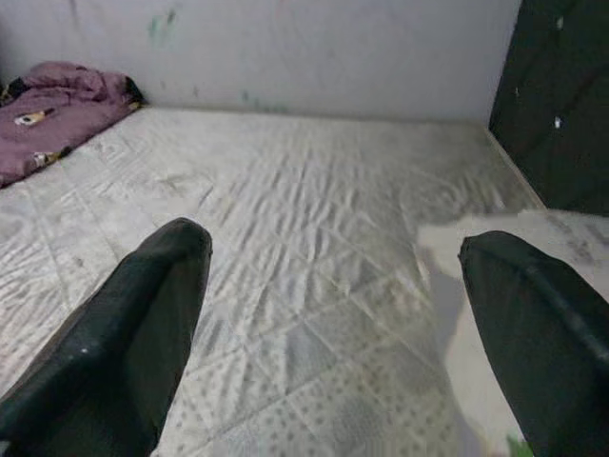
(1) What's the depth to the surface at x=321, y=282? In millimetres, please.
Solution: approx. 666 mm
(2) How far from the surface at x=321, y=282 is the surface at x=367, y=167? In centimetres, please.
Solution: approx. 46 cm
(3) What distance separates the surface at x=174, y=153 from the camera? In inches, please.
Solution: approx. 43 in
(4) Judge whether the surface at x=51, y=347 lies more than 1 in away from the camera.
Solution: yes
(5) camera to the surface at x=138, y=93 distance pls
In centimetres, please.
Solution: approx. 141 cm
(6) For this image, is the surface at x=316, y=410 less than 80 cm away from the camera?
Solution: yes
